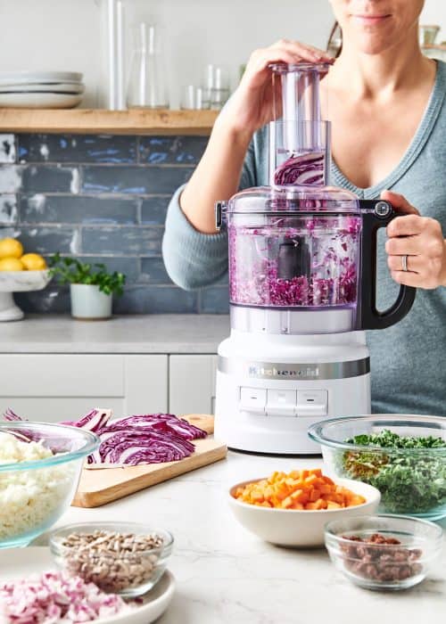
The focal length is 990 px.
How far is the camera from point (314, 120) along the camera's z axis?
58.7 inches

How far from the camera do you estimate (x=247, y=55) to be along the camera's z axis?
3293 millimetres

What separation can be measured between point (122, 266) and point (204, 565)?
2.48m

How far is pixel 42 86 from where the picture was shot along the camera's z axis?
305 cm

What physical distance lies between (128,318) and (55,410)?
62 centimetres

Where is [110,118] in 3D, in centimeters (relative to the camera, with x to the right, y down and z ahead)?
(-35, -60, 304)

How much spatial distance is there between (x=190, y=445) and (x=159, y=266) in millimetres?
2055

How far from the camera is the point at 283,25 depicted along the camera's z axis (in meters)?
3.30

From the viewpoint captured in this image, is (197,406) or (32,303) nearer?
(197,406)

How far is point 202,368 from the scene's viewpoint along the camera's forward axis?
272cm

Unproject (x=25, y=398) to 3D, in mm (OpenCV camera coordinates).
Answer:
(-543, 239, 2725)

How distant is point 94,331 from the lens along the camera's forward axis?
2.96m

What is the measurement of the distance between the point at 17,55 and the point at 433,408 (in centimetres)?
215

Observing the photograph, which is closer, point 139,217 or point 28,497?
point 28,497

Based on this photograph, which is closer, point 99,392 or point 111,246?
point 99,392

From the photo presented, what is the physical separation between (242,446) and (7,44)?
2.27 metres

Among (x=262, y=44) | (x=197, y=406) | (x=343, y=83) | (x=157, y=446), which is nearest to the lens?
(x=157, y=446)

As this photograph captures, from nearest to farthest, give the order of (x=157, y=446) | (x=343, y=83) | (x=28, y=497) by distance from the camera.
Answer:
(x=28, y=497) → (x=157, y=446) → (x=343, y=83)

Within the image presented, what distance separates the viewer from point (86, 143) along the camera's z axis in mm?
3375

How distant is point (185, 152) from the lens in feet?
11.1

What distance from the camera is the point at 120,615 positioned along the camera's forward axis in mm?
821

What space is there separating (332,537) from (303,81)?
0.80 metres

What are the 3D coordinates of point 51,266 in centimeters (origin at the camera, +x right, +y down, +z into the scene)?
(-59, -16, 340)
